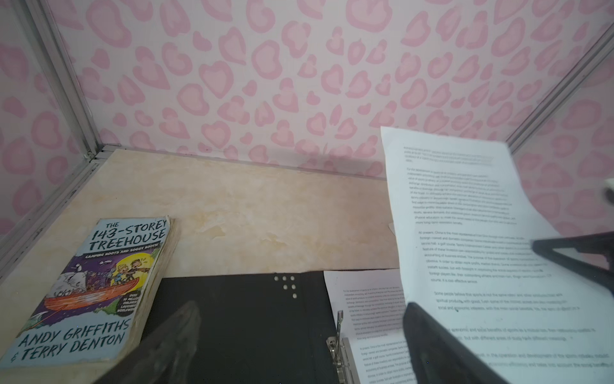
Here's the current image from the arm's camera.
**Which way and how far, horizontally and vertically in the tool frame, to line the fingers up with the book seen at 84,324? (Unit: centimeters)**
left: 25.9; down: 16.4

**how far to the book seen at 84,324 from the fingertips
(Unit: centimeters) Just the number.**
32.5

